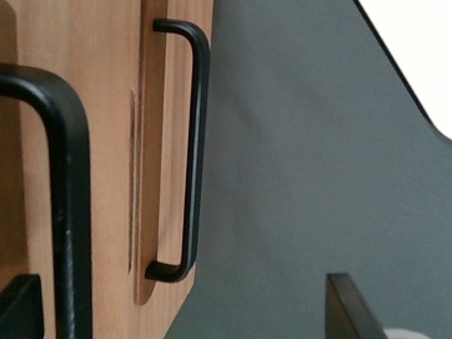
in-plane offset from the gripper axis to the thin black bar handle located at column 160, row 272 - Left: 2.3 centimetres, down: 6.9 centimetres.
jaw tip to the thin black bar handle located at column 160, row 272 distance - 17.0 centimetres.
